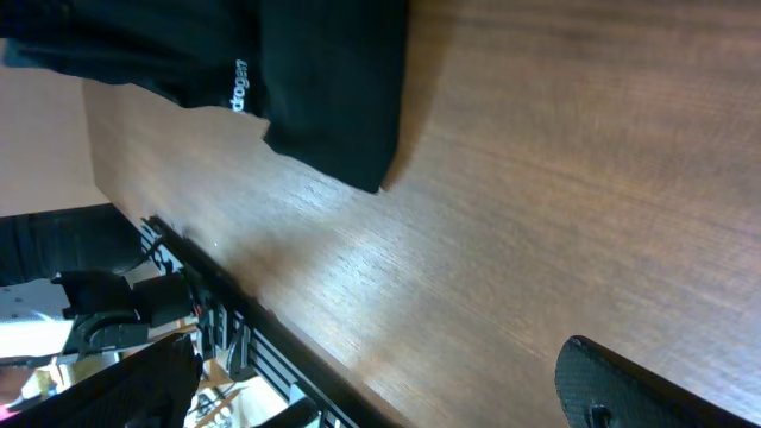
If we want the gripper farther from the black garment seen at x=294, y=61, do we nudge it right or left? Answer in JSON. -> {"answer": "right"}
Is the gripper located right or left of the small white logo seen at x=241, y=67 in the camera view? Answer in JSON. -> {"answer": "right"}
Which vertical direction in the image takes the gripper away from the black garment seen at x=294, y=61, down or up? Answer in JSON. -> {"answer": "down"}
